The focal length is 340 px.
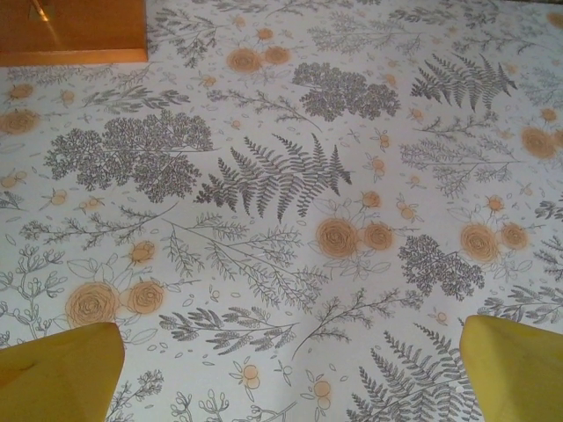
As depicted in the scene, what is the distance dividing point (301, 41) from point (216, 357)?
0.374 m

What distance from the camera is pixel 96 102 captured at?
352 millimetres

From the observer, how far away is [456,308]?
310 mm

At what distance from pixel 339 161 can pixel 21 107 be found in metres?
0.325

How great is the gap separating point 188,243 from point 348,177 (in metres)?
0.171

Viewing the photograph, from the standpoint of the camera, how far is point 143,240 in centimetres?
29.9

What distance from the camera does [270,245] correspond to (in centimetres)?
31.2

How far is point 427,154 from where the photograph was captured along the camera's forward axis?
380 millimetres

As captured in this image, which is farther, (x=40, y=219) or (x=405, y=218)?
(x=405, y=218)

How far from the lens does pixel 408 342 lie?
291mm

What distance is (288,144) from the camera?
36.1 cm

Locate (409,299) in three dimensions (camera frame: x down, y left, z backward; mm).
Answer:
(79, -113, -308)

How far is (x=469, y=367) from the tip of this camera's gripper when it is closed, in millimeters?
48

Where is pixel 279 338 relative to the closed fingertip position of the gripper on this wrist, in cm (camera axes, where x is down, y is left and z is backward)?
(7.0, 0.6, -18.6)

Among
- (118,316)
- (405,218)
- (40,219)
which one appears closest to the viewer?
(118,316)

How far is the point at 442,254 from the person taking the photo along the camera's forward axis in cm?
33.0

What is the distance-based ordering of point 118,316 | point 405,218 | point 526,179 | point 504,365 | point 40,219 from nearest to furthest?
point 504,365 → point 118,316 → point 40,219 → point 405,218 → point 526,179

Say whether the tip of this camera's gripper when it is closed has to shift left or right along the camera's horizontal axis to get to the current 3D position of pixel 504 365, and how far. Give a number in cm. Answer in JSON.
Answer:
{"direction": "right", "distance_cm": 4.8}

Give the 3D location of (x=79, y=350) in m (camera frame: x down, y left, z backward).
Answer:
(0.032, 0.047, -0.077)

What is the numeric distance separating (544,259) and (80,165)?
464 millimetres

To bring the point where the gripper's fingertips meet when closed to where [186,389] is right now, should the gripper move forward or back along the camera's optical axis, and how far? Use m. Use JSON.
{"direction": "forward", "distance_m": 0.162}

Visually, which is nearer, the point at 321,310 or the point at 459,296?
the point at 321,310

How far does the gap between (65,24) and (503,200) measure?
0.515 m

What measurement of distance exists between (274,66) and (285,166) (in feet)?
0.458

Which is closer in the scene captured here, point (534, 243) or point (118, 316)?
point (118, 316)

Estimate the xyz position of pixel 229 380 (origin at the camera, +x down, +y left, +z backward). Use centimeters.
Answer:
(13.0, 4.3, -26.2)

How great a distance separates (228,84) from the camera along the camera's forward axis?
1.261 ft
